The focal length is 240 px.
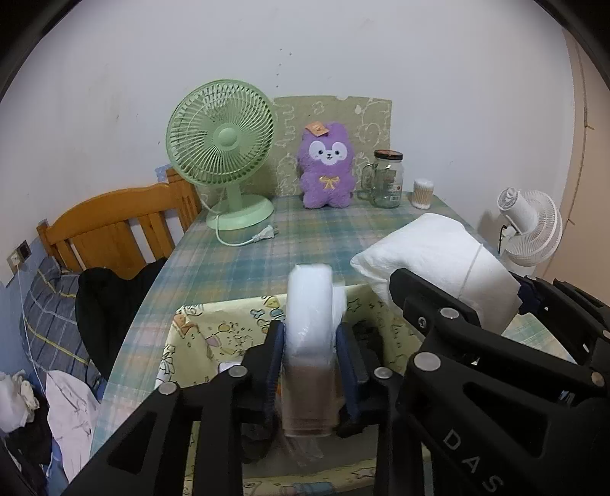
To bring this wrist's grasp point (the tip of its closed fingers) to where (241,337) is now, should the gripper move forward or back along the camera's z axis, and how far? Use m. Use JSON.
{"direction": "forward", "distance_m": 0.081}

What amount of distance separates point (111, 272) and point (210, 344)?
69.0 cm

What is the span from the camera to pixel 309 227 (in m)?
0.49

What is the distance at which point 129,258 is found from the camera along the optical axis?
694mm

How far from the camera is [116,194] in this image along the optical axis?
21.26 inches

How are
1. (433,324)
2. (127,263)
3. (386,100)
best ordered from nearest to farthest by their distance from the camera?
1. (433,324)
2. (386,100)
3. (127,263)

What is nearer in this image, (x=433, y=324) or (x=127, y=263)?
(x=433, y=324)

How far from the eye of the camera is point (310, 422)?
0.306 ft

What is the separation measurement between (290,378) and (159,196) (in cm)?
68.8

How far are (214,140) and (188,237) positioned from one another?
0.24 m

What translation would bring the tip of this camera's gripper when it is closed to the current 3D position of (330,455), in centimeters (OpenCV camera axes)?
(2.0, 13.3, 2.8)

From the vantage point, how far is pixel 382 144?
56.9 cm

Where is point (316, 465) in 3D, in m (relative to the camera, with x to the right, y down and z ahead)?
(0.007, 0.174, 0.151)

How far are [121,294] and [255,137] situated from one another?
0.67m

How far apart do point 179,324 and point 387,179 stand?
1.726ft

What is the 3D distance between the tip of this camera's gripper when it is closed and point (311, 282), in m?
0.03

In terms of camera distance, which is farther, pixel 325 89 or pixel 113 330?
pixel 113 330

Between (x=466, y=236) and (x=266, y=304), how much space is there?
6.22 inches

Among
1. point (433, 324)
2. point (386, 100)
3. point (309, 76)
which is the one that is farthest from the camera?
point (386, 100)

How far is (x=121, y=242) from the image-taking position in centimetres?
64.7

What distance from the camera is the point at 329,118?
524 millimetres

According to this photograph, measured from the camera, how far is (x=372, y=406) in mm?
63

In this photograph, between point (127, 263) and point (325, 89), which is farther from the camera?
point (127, 263)

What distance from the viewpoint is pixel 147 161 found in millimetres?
523

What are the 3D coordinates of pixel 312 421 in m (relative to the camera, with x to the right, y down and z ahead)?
(0.002, 0.072, 0.093)

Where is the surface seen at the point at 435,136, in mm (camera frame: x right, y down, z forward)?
(382, -389, 547)

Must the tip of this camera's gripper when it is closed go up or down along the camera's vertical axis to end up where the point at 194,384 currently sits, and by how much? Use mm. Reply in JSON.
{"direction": "down", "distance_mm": 69}
